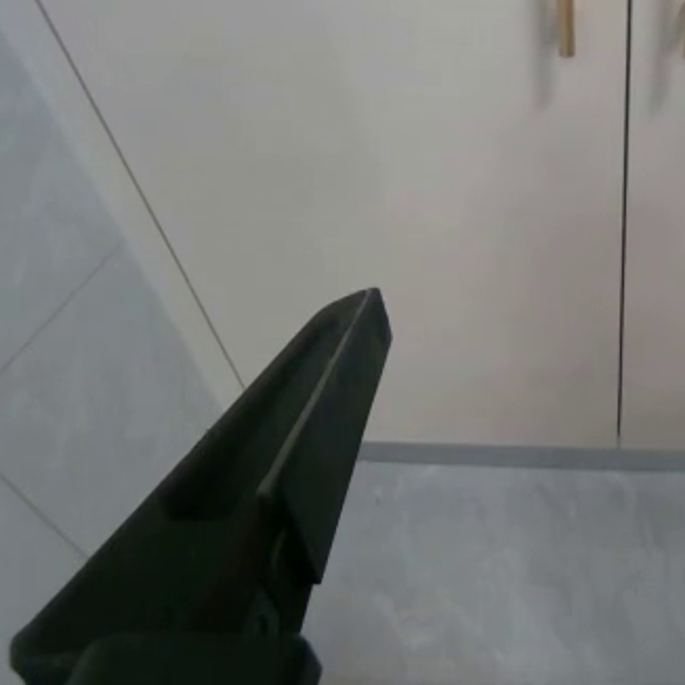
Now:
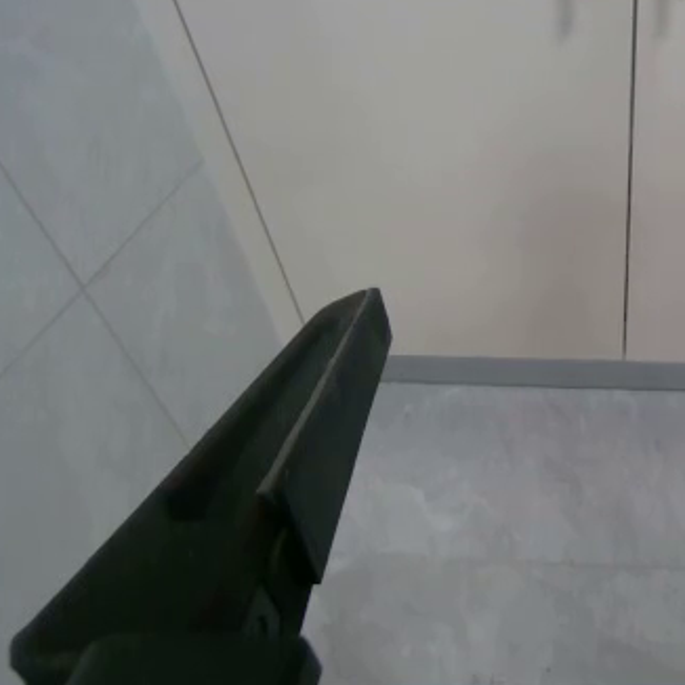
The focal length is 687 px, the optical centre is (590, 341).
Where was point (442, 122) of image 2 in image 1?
[400, 201]
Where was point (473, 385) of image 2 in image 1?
[452, 465]
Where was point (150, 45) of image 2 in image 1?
[44, 116]
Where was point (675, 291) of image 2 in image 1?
[676, 378]
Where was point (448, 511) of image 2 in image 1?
[420, 623]
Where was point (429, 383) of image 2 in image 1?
[403, 463]
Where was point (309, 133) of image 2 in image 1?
[245, 213]
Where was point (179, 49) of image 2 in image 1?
[82, 120]
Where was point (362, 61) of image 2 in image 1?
[301, 134]
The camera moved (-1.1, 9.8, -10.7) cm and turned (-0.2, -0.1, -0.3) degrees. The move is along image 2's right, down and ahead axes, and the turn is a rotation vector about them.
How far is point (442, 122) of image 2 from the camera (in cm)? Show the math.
In image 1: (400, 201)
Lens distortion: small
Without the rotation = (400, 201) rotated by (0.2, 0.1, 0.3) degrees = (402, 198)
Parallax in y = 198 - 122 = 76 px
Pixels from centre = 198 - 341 = -143 px
Depth = (focal length × move down - pixels from centre × move ahead) / parallax = (687 × 9.8 - (-143) × (-10.7)) / 76 = (6732.6 - 1530.1) / 76 = 5202.5 / 76 = 68.5 cm
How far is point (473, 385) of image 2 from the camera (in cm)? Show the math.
In image 1: (452, 465)
Lens distortion: small
Without the rotation = (452, 465) rotated by (0.2, 0.1, 0.3) degrees = (453, 462)
Parallax in y = 462 - 385 = 77 px
Pixels from centre = 462 - 341 = 121 px
Depth = (focal length × move down - pixels from centre × move ahead) / parallax = (687 × 9.8 - 121 × (-10.7)) / 77 = (6732.6 - (-1294.7)) / 77 = 8027.3 / 77 = 104.3 cm
